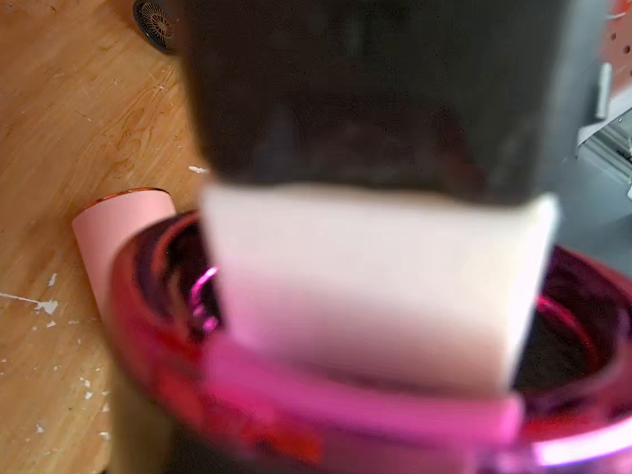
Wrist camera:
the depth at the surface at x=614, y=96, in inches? 11.6
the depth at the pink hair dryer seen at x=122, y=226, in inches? 12.1
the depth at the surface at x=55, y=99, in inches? 15.4
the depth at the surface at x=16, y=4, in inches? 16.0
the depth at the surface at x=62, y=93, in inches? 15.6
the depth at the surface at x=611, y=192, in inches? 28.3
